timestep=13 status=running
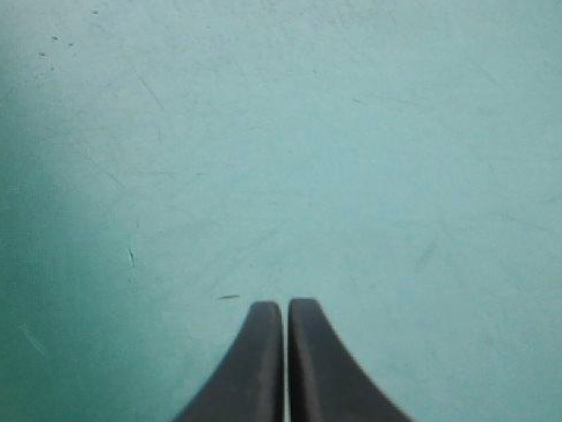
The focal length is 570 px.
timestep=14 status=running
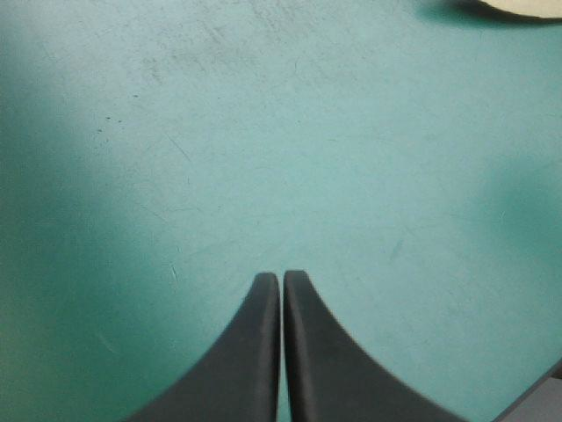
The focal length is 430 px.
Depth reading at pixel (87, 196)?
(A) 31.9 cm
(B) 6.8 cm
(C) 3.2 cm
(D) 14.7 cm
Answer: (A)
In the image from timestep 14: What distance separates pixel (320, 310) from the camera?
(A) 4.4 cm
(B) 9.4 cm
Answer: (B)
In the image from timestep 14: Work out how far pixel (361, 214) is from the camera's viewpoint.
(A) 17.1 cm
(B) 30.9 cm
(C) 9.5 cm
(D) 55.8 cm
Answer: (B)
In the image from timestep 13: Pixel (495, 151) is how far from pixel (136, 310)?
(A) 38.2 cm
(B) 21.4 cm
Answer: (B)
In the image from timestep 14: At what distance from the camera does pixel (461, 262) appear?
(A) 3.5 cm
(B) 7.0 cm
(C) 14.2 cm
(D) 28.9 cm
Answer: (D)
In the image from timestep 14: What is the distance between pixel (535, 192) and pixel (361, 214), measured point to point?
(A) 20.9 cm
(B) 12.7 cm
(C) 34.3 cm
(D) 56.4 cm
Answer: (B)
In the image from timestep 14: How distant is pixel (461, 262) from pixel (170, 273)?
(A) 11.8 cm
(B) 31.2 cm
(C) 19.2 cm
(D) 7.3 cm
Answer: (C)
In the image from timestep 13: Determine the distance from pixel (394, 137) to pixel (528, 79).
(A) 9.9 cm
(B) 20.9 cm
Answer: (A)
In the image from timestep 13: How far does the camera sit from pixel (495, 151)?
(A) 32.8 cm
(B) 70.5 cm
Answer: (A)
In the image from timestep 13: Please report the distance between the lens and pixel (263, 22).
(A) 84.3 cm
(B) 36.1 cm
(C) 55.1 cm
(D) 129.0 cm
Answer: (B)
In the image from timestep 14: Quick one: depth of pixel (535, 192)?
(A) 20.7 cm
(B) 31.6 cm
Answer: (B)
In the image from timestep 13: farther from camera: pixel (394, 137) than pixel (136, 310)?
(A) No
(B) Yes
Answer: (B)
